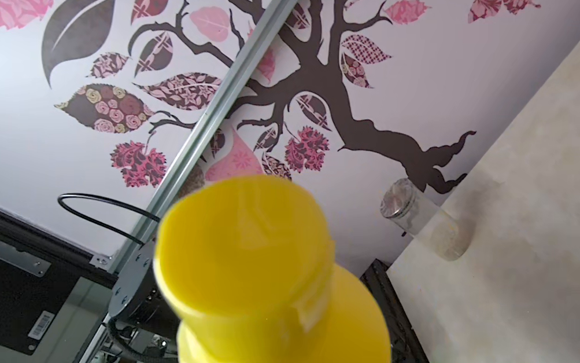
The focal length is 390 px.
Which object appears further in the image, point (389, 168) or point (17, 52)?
point (389, 168)

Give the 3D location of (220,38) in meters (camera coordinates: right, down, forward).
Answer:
(-0.098, -0.203, 0.668)

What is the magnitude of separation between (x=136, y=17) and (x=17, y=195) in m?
0.334

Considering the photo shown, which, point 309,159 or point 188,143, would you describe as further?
point 309,159

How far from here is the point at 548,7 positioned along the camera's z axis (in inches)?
26.74

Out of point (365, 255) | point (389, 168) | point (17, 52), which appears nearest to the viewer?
point (17, 52)

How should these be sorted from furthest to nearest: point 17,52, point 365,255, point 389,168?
point 365,255
point 389,168
point 17,52

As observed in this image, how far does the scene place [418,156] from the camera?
0.764 metres

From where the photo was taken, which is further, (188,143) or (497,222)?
(188,143)

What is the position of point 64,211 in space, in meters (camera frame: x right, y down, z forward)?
(-0.368, 0.053, 0.745)

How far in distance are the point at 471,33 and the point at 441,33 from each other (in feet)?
0.195

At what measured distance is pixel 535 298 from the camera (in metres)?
0.460

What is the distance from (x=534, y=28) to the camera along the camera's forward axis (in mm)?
691

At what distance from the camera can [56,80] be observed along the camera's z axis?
676 millimetres

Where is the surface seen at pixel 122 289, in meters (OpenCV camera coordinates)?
(-0.128, 0.082, 0.333)

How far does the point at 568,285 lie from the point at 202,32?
0.629 m

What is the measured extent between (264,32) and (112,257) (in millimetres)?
461

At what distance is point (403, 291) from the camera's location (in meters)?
0.707

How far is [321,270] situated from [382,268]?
2.606 feet

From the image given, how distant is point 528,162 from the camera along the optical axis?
1.972ft

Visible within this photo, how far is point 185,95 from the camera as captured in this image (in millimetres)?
694

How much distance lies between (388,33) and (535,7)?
286 mm

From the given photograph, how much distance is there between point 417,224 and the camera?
59.7cm
